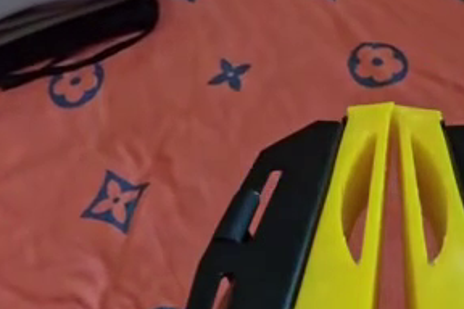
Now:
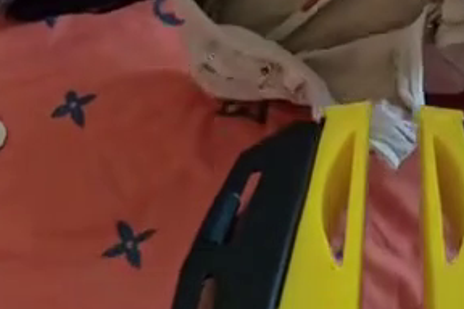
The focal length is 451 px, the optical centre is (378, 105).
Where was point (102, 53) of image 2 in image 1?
out of view
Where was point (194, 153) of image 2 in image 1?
[57, 254]
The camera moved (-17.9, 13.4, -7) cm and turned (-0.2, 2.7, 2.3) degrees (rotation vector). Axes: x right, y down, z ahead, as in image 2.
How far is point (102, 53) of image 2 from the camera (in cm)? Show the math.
In image 1: out of view, so can't triangulate
Estimated depth: about 53.8 cm
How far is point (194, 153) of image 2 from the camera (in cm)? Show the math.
In image 1: (57, 254)
Lens distortion: too large to triangulate
Estimated depth: about 48.4 cm
